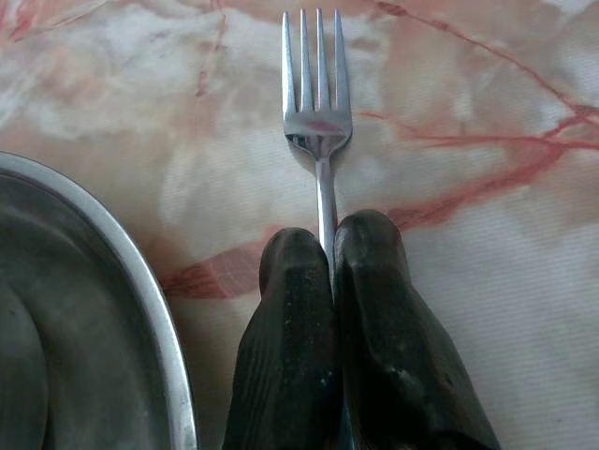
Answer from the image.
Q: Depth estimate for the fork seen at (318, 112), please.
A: approx. 0.137 m
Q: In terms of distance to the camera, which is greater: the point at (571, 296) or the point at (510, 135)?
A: the point at (510, 135)
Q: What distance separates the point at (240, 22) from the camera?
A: approx. 0.162 m
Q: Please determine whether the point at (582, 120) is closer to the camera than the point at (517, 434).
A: no
